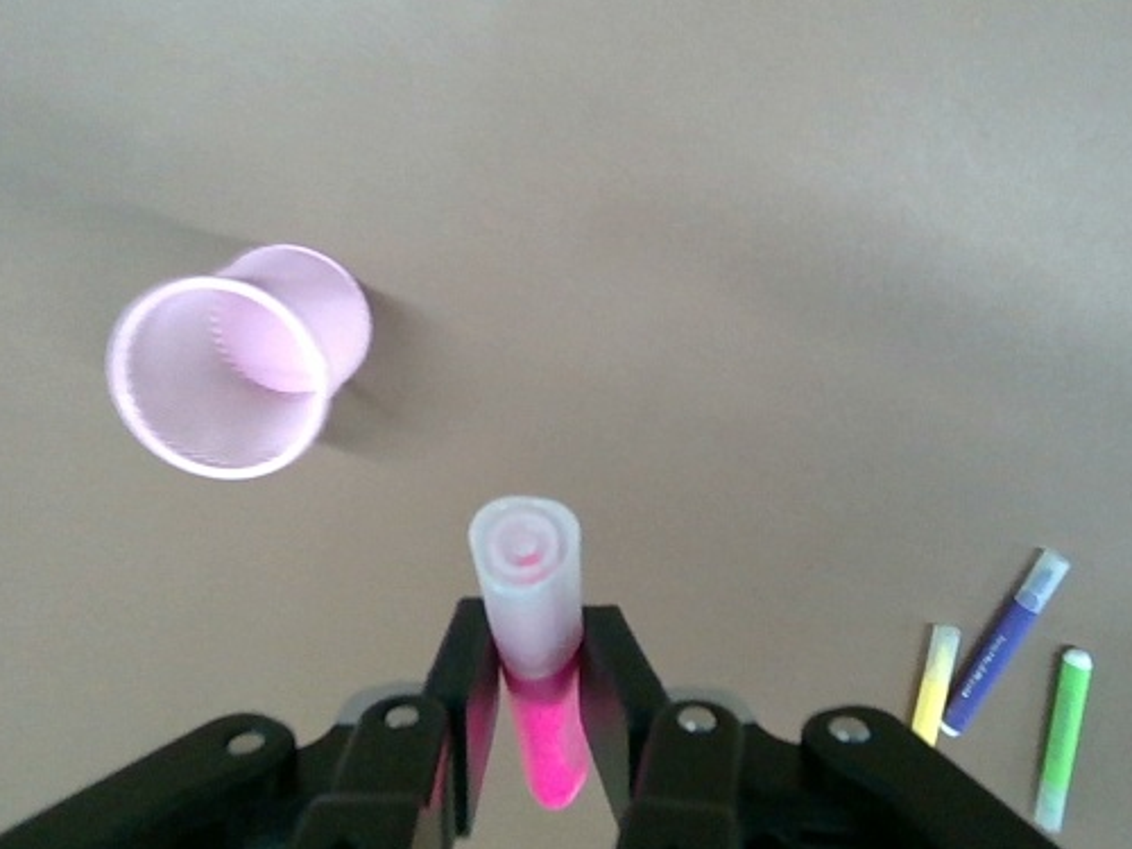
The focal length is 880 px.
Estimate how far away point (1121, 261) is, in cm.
46.5
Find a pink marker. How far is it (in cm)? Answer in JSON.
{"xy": [519, 537], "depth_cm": 12.4}
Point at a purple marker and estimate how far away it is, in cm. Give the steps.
Location: (992, 653)
Opposite edges: (944, 730), (1058, 552)
Span in the image = √((1058 - 944)² + (730 - 552)²) = 211 px
True span ≈ 13.1 cm
Distance = focal length · true span / span in the image = 880 · 13.1 / 211 = 54.6 cm
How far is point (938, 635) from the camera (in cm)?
52.7
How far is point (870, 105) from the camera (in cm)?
43.8
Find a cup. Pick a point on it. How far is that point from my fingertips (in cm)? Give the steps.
Where the fingertips would meet: at (544, 687), depth ≈ 16.4 cm
Cup: at (227, 363), depth ≈ 46.1 cm
Ahead = object depth - fingertip depth = 46.1 - 16.4 = 29.7 cm
Right of the fingertips ≈ -18.6 cm
Down from the fingertips ≈ -5.8 cm
Total distance = √(ahead² + right² + down²) = √(29.7² + (-18.6)² + (-5.8)²) = 35.5 cm
